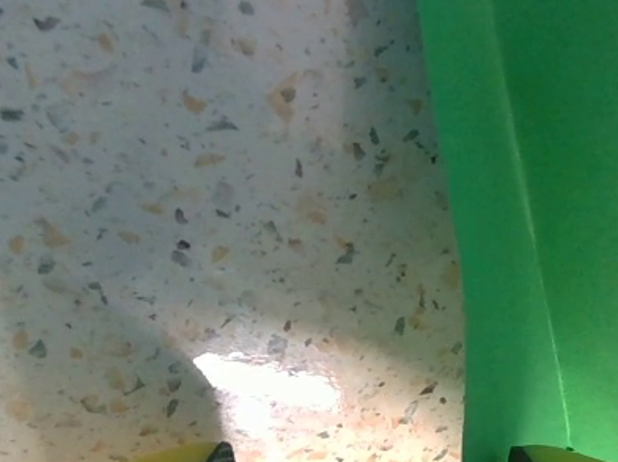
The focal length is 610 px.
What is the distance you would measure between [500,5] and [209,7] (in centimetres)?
4.0

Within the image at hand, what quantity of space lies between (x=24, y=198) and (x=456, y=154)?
59 millimetres

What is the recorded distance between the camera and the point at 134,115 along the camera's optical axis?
0.078m

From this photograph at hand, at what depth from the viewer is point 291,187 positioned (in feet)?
0.287

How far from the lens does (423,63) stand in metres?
0.087

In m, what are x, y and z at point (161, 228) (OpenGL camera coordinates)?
(-0.020, 0.000, -0.084)

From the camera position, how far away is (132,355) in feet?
0.293

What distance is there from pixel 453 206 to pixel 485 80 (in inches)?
0.76

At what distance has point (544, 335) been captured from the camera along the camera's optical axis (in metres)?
0.105

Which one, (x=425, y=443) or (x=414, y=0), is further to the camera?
(x=425, y=443)

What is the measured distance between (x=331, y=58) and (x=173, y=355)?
0.048 m

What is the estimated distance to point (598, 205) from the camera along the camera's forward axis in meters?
0.097

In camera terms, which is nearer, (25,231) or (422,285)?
(25,231)

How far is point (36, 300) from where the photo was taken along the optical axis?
0.083 m

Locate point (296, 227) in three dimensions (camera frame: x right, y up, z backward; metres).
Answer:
(-0.002, 0.001, -0.090)

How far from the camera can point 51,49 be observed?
0.073m

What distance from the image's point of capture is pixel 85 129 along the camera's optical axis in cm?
7.7

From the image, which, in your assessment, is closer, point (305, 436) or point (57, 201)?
point (57, 201)

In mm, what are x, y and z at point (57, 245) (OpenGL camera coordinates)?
(-32, -2, -81)

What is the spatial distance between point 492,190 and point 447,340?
29 millimetres
